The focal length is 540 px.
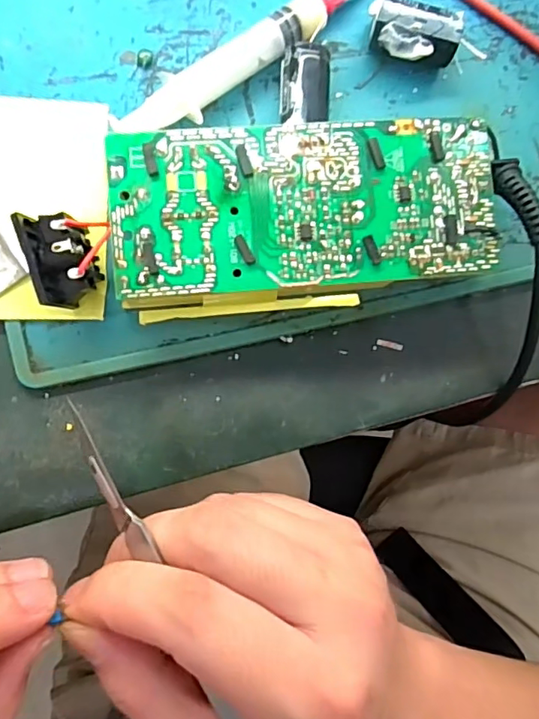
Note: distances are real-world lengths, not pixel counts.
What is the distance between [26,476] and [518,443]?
0.45 meters

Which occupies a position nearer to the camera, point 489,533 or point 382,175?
point 382,175

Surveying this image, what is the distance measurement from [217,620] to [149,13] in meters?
0.21

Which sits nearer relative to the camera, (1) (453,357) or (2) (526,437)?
(1) (453,357)

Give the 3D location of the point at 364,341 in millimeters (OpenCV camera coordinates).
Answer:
(37, -7, 211)

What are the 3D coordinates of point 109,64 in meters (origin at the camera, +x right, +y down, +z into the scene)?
(-0.060, -0.111, 0.203)

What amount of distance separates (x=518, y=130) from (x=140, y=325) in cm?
16.9

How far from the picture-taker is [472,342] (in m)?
0.21

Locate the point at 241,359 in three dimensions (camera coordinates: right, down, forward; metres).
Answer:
(-0.011, 0.000, 0.206)

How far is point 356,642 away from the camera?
146 mm

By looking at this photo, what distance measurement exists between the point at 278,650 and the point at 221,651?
0.050ft

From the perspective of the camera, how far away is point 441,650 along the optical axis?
21.8 cm

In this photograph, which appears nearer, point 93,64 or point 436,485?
point 93,64

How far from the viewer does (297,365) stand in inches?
8.20

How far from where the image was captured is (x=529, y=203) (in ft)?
0.62

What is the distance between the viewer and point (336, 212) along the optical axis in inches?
7.31

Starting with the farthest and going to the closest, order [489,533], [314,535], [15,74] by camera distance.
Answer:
[489,533] > [15,74] > [314,535]

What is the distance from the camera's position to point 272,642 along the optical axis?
13.9 centimetres

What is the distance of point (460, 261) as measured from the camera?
18.8cm

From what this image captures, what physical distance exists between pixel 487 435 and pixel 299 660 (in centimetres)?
43.1

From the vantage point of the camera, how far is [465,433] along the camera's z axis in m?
0.53

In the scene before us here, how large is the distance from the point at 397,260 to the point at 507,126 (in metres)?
0.08

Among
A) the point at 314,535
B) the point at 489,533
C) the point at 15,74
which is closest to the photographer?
the point at 314,535
